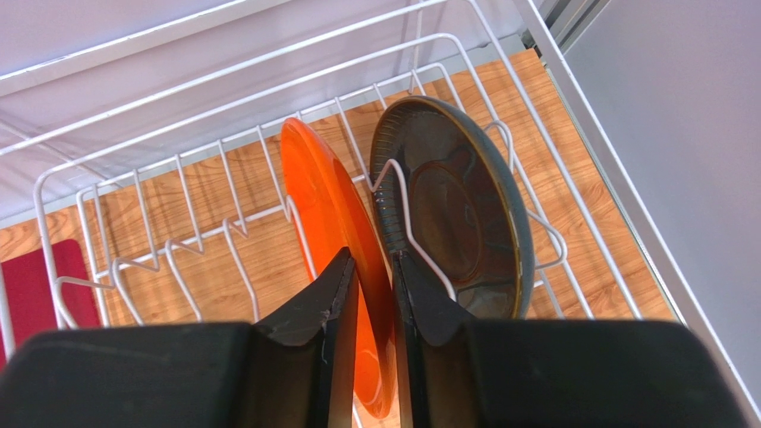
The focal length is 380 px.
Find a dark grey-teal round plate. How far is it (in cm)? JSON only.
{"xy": [471, 232], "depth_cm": 18.4}
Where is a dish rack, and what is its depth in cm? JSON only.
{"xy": [260, 224], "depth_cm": 27.3}
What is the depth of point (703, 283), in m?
0.297
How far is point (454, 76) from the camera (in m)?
0.302
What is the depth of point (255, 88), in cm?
24.8
